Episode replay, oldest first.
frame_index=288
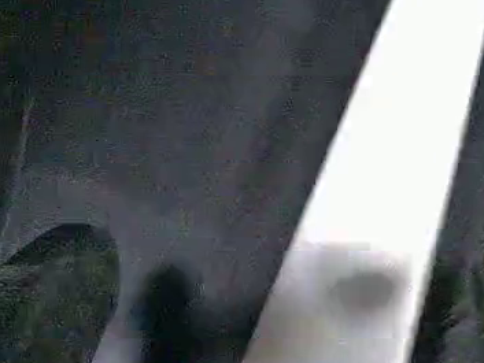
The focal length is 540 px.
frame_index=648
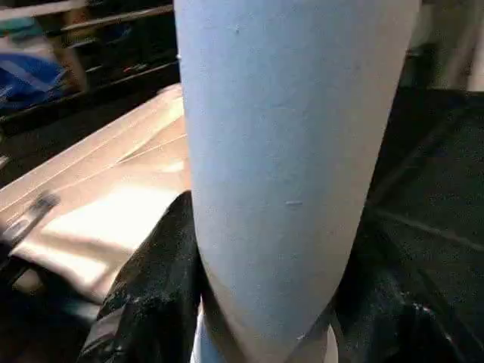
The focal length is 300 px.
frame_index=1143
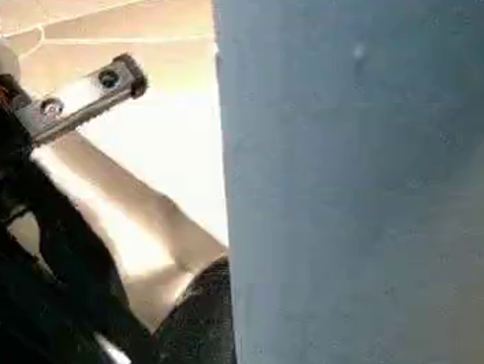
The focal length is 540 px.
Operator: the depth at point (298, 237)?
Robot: 51 millimetres
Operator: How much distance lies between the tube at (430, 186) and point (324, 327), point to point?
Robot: 20 millimetres
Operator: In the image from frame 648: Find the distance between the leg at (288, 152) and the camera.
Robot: 48 millimetres
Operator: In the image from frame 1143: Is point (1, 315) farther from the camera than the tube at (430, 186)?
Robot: yes
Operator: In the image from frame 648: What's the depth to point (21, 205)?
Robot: 302 millimetres
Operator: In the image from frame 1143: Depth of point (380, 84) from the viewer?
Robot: 41 millimetres
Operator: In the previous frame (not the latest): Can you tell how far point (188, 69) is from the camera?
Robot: 50 millimetres
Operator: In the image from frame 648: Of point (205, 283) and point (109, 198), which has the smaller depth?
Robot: point (205, 283)
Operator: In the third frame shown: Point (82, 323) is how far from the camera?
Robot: 182 millimetres
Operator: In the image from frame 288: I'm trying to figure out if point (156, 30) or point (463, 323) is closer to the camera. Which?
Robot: point (463, 323)
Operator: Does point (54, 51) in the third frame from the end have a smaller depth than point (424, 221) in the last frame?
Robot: no
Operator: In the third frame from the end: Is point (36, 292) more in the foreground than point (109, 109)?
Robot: yes
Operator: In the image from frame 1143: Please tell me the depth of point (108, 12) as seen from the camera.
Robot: 348 millimetres
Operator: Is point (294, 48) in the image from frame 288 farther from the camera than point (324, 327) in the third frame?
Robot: yes
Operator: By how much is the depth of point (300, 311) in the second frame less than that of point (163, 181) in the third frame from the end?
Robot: 86 millimetres
